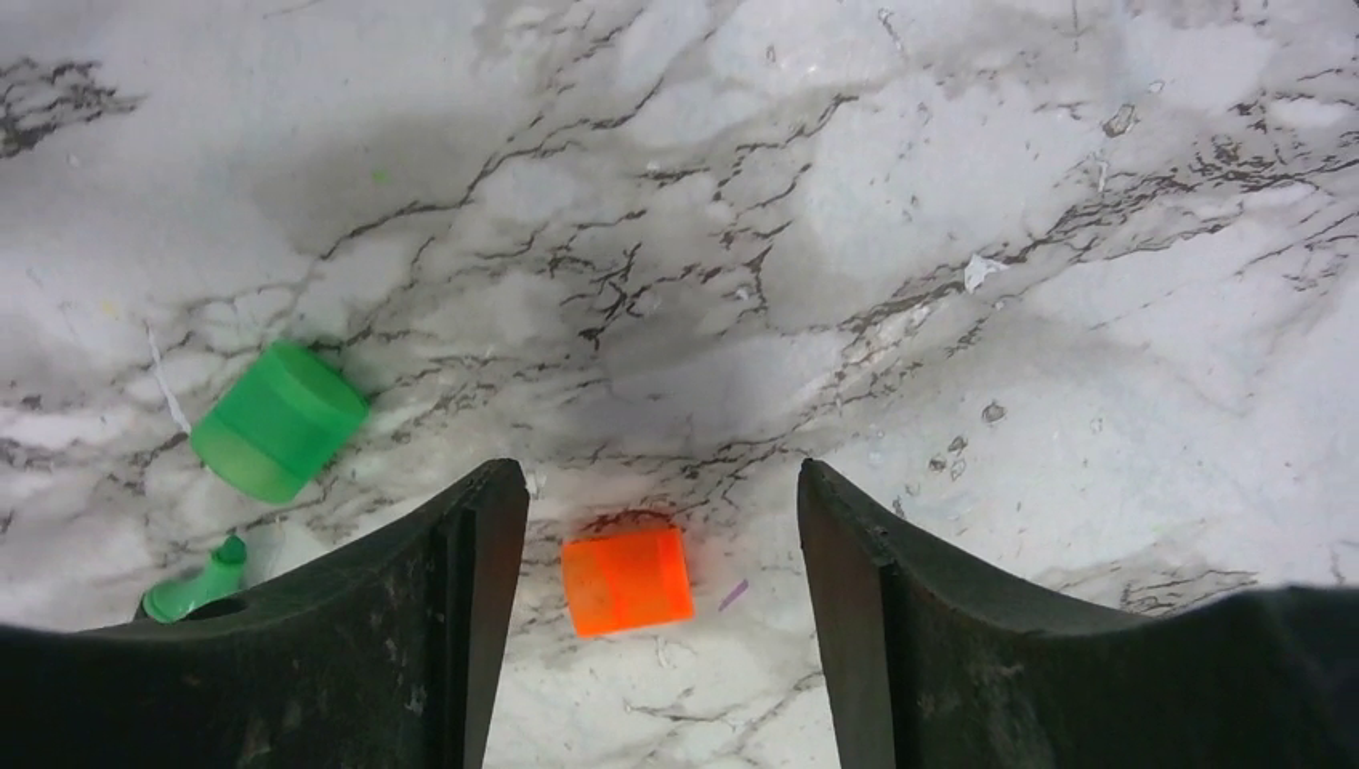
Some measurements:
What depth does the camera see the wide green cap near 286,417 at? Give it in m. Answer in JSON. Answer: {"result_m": 0.153}
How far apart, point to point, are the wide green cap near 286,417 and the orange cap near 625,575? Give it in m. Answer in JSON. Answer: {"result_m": 0.086}
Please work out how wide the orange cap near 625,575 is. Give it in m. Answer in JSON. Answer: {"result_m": 0.030}
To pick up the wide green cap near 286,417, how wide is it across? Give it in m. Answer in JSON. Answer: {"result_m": 0.034}
